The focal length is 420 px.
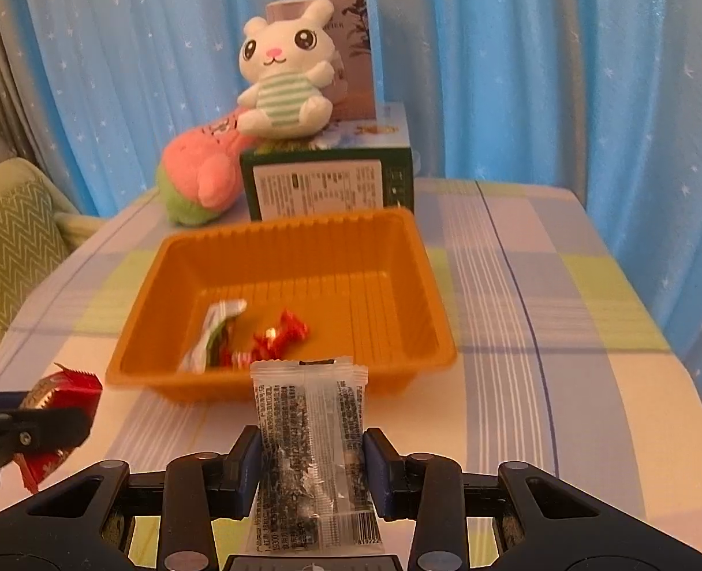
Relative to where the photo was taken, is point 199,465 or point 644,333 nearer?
point 199,465

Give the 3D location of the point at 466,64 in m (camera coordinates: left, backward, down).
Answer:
(-0.211, -0.685, -0.398)

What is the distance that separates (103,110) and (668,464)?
4.698 ft

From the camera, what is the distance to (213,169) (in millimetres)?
560

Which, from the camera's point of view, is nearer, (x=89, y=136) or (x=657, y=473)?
(x=657, y=473)

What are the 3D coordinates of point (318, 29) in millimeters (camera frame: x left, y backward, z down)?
(32, -466, -318)

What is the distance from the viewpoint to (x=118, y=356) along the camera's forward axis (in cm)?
31.7

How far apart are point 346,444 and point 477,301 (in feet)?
1.11

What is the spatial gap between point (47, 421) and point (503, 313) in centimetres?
40.1

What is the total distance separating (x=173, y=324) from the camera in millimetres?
409

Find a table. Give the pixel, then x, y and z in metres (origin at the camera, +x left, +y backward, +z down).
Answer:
[574,339], at (-0.222, -0.385, 0.047)

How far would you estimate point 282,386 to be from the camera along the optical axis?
0.14 metres

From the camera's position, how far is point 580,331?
0.39 m

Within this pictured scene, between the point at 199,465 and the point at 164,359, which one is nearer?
the point at 199,465

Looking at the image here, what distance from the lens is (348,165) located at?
19.13 inches

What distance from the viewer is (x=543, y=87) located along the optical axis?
2.082ft

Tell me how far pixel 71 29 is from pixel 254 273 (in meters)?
1.11

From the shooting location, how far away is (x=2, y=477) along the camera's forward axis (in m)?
0.28
